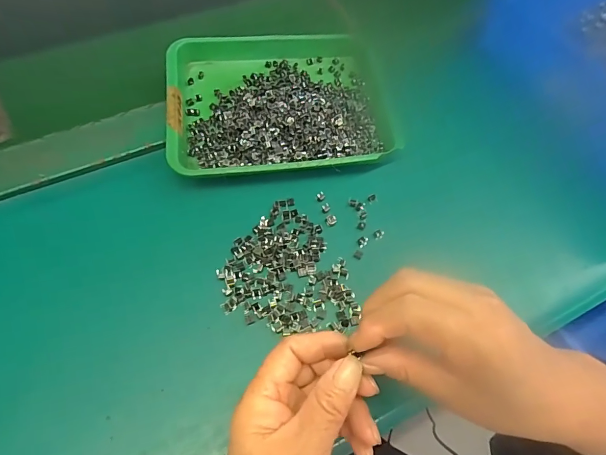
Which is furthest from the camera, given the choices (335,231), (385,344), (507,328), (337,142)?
(337,142)

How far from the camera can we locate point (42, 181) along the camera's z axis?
0.339 m

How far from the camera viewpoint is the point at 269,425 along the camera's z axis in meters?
0.194

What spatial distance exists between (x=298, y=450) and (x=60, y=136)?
360 mm

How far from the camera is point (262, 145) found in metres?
0.350

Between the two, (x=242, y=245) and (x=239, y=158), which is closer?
(x=242, y=245)

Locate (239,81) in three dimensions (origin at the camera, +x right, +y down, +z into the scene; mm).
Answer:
(-66, -152, 399)

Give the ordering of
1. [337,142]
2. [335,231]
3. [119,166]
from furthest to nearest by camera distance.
[119,166] > [337,142] > [335,231]

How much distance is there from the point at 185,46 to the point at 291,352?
0.336 metres

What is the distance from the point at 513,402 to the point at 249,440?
132 mm

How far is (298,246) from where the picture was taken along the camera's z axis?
318 mm

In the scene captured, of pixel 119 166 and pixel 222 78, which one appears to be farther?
pixel 119 166

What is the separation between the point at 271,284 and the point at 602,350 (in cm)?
115.6

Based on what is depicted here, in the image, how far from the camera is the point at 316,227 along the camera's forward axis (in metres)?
0.328

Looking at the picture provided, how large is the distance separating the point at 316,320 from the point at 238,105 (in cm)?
22.3

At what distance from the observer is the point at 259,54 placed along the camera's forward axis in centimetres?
42.3

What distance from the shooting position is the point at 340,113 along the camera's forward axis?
0.380m

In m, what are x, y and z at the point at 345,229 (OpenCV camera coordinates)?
(0.037, 0.002, 0.332)

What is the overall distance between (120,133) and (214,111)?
0.098m

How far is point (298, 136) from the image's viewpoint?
0.355 metres

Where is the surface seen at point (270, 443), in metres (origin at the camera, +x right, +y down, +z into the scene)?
(-0.016, 0.106, 0.188)

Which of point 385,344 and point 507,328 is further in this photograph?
point 385,344

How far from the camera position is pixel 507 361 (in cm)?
17.9
